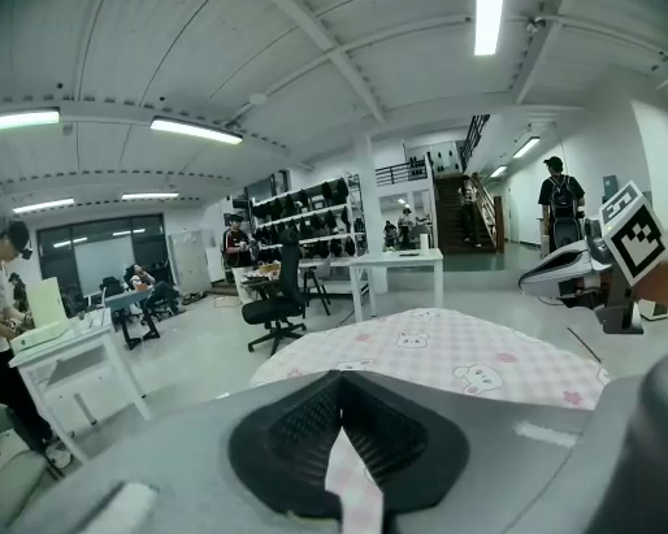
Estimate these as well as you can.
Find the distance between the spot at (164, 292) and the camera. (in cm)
~313.0 cm
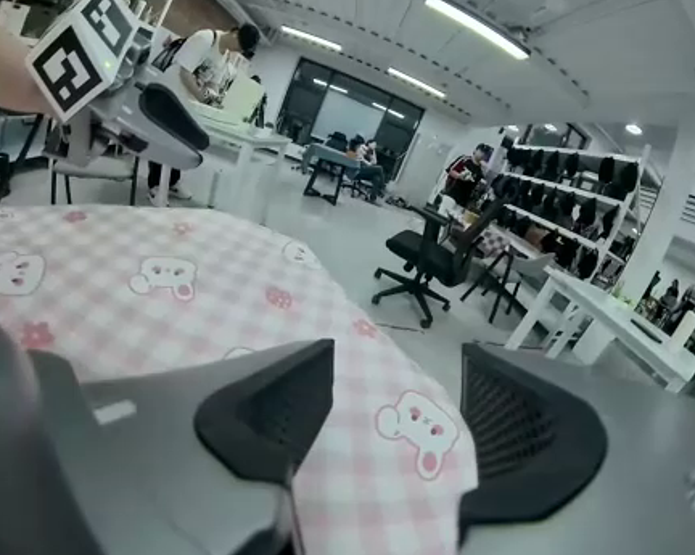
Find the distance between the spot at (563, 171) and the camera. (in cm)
~171.7 cm
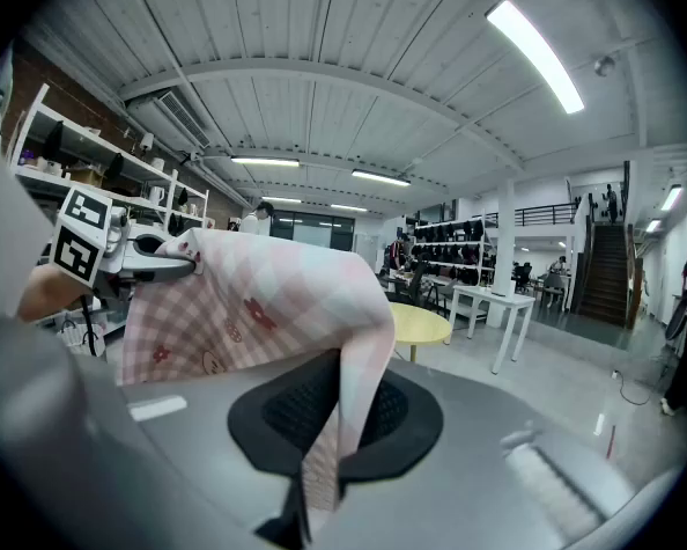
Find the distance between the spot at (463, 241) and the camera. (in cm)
~273.9 cm
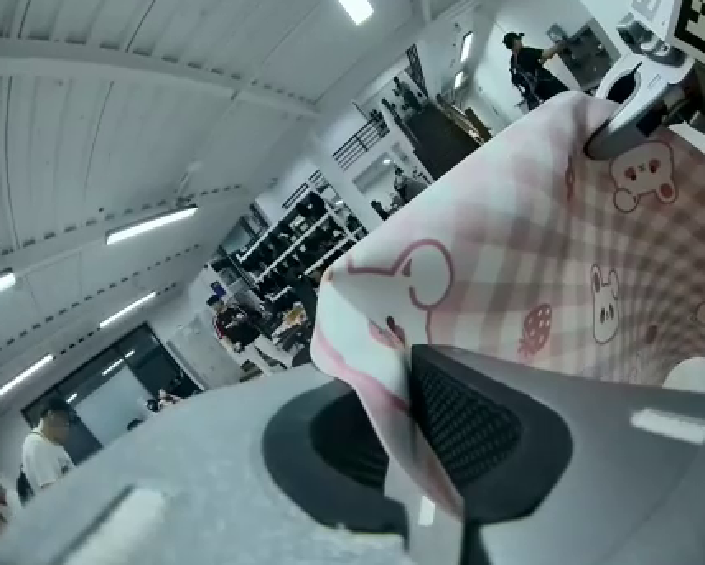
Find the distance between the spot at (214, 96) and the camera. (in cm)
~176.7 cm
